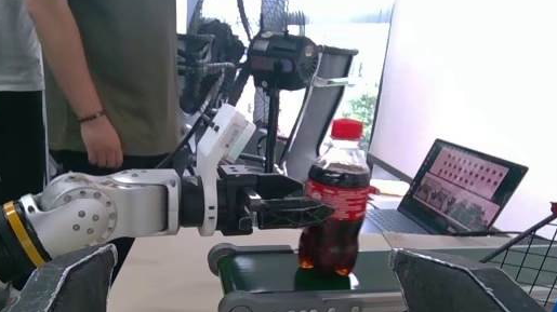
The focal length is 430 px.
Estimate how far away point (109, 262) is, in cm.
9.5
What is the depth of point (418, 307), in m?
0.094
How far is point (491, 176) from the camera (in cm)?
89.8
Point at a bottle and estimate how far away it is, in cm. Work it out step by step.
Position in the image: (339, 181)
Endpoints: (322, 275), (349, 119)
Apparent size = √((349 − 322)² + (275 − 119)²) = 158 px
Real size ≈ 15.6 cm
Distance = focal length × real size ÷ apparent size = 430 × 15.6 ÷ 158 = 42.5 cm
